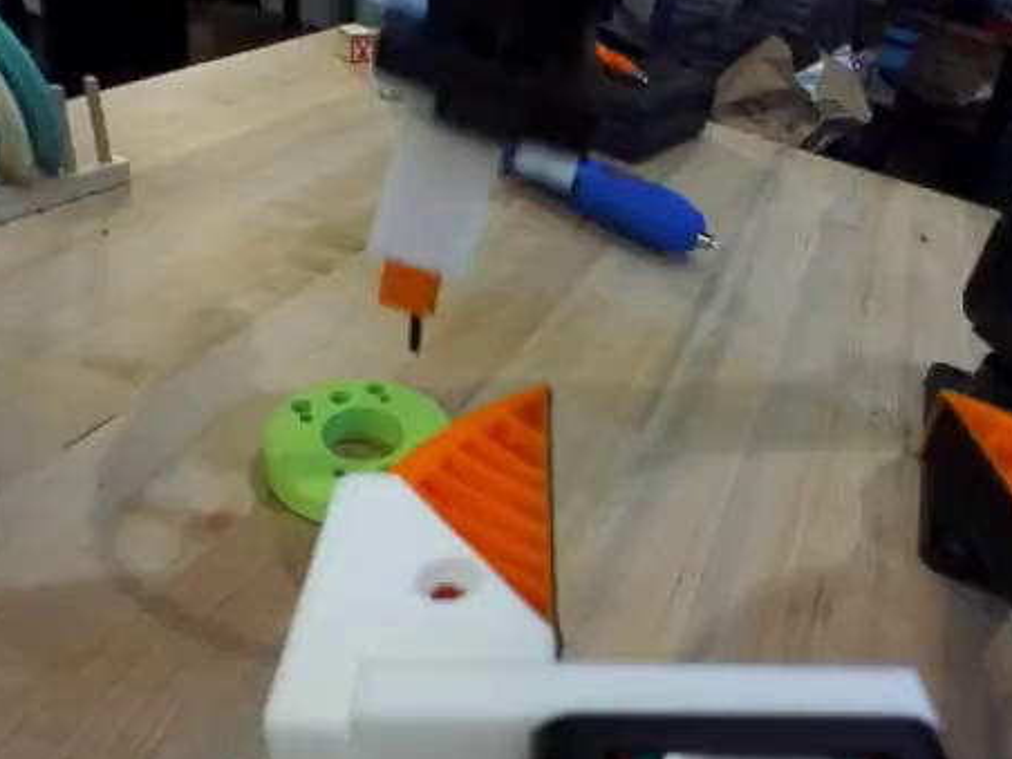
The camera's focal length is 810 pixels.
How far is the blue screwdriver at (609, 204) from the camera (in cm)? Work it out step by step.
Real span ~ 4.3 cm
Edges: (601, 224), (624, 173)
Apparent span = sqrt((624 - 601)**2 + (224 - 173)**2) = 56 px
Depth = focal length * real span / apparent span = 810 * 4.3 / 56 = 62.2 cm
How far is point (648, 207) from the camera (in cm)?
61.9
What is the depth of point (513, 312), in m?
0.532
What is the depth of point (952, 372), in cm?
53.5
